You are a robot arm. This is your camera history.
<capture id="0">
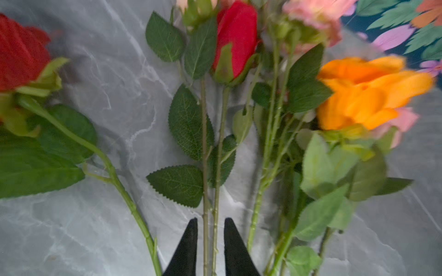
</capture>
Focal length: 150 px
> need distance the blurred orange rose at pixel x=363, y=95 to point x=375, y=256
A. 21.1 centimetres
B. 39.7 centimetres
A. 21.1 centimetres
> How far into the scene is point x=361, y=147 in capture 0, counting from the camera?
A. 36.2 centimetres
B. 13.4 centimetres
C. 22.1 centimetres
B. 13.4 centimetres
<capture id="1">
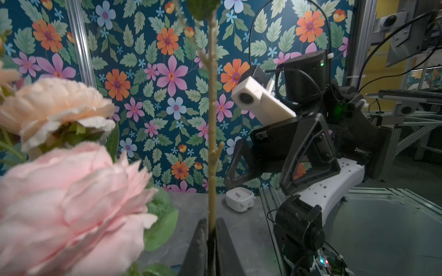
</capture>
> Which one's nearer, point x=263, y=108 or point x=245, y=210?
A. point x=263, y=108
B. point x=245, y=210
A. point x=263, y=108
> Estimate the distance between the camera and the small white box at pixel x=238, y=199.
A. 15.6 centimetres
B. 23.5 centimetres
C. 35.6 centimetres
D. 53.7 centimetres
D. 53.7 centimetres
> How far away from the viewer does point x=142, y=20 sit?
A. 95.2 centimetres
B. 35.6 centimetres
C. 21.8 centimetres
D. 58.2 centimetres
D. 58.2 centimetres
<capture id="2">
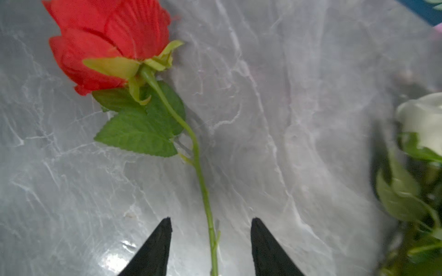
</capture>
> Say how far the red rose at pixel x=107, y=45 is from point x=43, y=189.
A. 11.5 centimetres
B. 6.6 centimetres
A. 11.5 centimetres
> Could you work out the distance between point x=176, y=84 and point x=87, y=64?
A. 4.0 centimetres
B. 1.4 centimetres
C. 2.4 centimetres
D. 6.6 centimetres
D. 6.6 centimetres
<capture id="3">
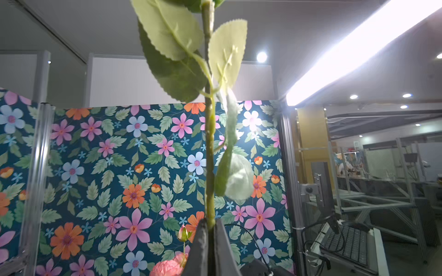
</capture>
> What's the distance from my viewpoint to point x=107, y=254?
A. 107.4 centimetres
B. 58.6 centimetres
B. 58.6 centimetres
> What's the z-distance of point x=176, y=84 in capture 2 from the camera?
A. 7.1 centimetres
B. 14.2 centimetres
B. 14.2 centimetres
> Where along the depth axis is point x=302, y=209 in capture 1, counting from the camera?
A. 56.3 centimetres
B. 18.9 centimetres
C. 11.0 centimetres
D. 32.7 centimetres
D. 32.7 centimetres
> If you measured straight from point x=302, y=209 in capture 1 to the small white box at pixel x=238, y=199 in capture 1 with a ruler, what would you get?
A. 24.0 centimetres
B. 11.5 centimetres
A. 24.0 centimetres
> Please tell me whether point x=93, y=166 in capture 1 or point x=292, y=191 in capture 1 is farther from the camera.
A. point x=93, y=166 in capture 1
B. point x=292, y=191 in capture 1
B. point x=292, y=191 in capture 1
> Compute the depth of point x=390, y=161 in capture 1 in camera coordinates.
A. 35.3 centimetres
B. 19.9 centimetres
A. 35.3 centimetres
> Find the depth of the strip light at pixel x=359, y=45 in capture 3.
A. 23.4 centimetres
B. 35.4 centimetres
B. 35.4 centimetres
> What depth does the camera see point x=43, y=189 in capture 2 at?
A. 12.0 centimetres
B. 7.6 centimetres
A. 12.0 centimetres
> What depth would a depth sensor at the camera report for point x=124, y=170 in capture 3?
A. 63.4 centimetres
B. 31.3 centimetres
A. 63.4 centimetres
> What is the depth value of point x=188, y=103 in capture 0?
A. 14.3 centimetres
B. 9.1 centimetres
A. 14.3 centimetres
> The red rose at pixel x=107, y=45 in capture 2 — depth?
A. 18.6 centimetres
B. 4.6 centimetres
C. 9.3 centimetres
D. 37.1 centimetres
C. 9.3 centimetres
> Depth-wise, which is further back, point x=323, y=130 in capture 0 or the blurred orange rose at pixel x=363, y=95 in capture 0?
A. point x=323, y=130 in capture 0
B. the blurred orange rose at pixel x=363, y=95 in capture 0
A. point x=323, y=130 in capture 0
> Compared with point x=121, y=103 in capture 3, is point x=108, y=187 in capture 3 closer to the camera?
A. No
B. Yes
B. Yes
